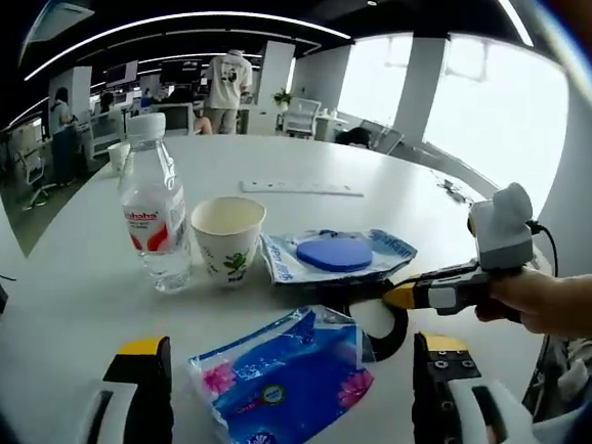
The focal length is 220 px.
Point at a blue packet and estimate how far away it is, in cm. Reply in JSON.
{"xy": [275, 387], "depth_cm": 13.4}
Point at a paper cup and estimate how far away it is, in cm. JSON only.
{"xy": [226, 223], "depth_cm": 22.6}
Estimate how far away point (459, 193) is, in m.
0.756
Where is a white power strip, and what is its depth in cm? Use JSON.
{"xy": [249, 185], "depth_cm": 43.5}
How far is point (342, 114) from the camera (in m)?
3.434
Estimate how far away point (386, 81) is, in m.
2.372
